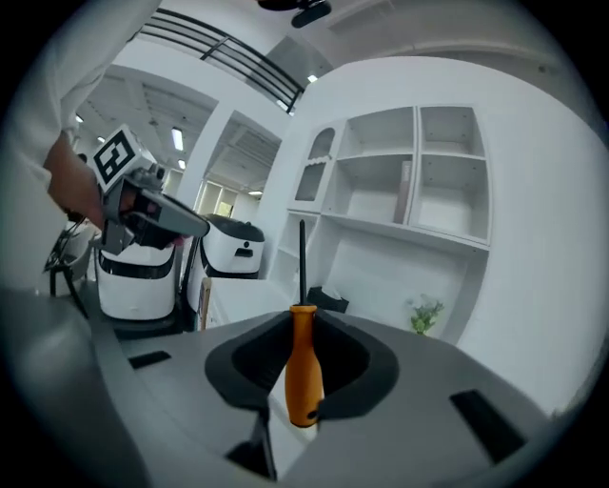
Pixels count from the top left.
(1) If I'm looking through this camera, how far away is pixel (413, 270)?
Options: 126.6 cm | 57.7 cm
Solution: 57.7 cm
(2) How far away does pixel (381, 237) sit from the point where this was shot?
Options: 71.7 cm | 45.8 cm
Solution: 71.7 cm
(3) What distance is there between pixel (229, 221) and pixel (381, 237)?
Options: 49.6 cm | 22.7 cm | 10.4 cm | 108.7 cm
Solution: 108.7 cm
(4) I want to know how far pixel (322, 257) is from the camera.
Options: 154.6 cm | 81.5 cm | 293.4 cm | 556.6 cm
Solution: 81.5 cm
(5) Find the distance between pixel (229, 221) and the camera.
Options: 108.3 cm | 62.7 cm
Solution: 108.3 cm
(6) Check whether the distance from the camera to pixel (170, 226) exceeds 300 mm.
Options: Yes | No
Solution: No
